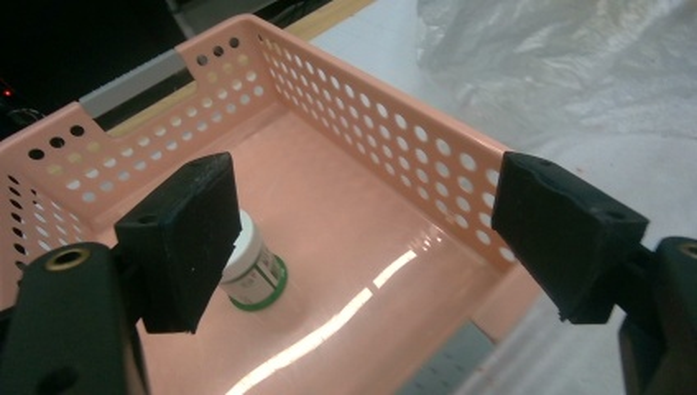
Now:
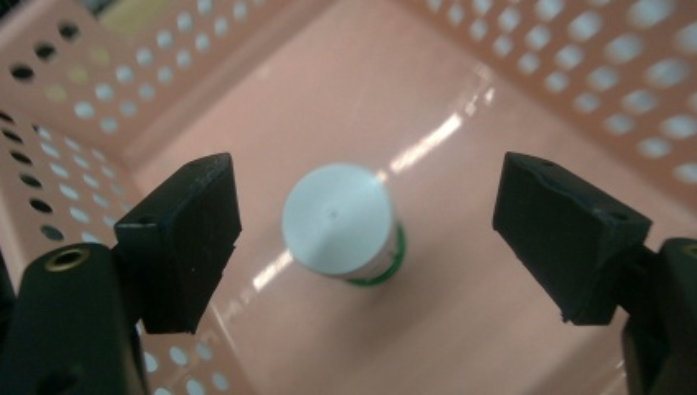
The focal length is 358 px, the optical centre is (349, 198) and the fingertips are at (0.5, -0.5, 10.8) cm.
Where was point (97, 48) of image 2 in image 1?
[94, 143]
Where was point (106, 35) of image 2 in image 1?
[102, 136]
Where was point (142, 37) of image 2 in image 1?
[128, 139]
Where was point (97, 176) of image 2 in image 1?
[67, 229]
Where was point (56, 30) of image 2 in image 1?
[68, 131]
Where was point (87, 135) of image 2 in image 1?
[70, 202]
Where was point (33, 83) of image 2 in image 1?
[41, 161]
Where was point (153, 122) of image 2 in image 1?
[123, 199]
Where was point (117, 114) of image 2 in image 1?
[96, 190]
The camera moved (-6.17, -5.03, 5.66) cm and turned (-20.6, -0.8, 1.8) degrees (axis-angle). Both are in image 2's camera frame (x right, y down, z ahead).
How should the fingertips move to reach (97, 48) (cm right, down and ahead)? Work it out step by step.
In image 1: (94, 143)
Lens distortion: small
Corrected for the turn = (94, 143) rotated by (20.6, 0.8, -1.8) degrees = (66, 8)
Shift in y = 8 - 48 = -40 px
Pixels from centre = 8 - 198 = -190 px
Depth = (focal length * move down - pixels from centre * move ahead) / shift = (358 * (-5.03) - (-190) * 5.66) / (-40) = (-1800.74 - (-1075.4)) / (-40) = -725.34 / (-40) = 18.1 cm
Right of the camera = (x - centre x) * depth / focal length = (97 - 349) * 18.1 / 358 = -12.7 cm
Down from the camera = (y - centre y) * depth / focal length = (48 - 198) * 18.1 / 358 = -7.6 cm
Offset = (right, down, depth) - fingertips = (-12.7, -7.6, 18.1) - (0.5, -0.5, 10.8) = (-13.2, -7.1, 7.3) cm
Is that point where the fingertips would close? no
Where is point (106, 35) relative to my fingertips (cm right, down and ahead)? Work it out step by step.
In image 1: (102, 136)
Lens distortion: small
Corrected for the turn = (102, 136) rotated by (20.6, 0.8, -1.8) degrees = (72, -1)
Shift in y = -1 - 35 = -36 px
Pixels from centre = -1 - 198 = -199 px
Depth = (focal length * move down - pixels from centre * move ahead) / shift = (358 * (-5.03) - (-199) * 5.66) / (-36) = (-1800.74 - (-1126.34)) / (-36) = -674.4 / (-36) = 18.7 cm
Right of the camera ≈ -12.9 cm
Down from the camera ≈ -8.6 cm
Offset = (right, down, depth) - fingertips = (-12.9, -8.6, 18.7) - (0.5, -0.5, 10.8) = (-13.4, -8.1, 7.9) cm
Is that point where the fingertips would close? no
